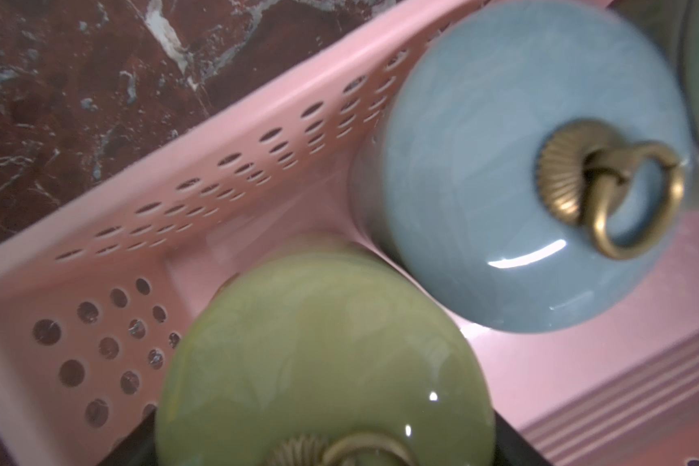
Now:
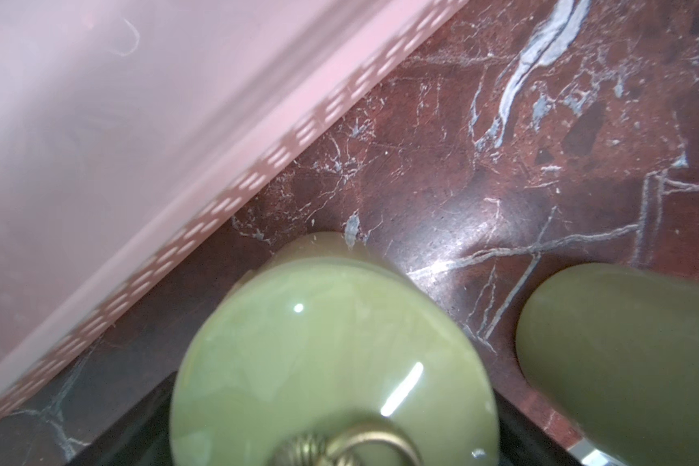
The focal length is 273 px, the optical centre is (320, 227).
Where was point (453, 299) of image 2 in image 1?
out of view
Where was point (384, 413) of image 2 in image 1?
moved
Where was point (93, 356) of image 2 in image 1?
out of view
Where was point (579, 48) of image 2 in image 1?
out of view
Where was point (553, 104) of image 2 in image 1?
out of view
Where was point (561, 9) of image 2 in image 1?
out of view
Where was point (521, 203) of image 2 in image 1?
out of view
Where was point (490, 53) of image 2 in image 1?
out of view
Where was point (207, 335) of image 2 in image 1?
moved
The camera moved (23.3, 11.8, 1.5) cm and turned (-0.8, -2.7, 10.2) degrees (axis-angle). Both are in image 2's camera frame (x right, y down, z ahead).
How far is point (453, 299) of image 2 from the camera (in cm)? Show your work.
Same point in image 1: out of view, so can't triangulate
Depth ≈ 15.0 cm
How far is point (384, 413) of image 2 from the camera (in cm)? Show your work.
Same point in image 1: it moved, so can't triangulate
Depth ≈ 5.7 cm
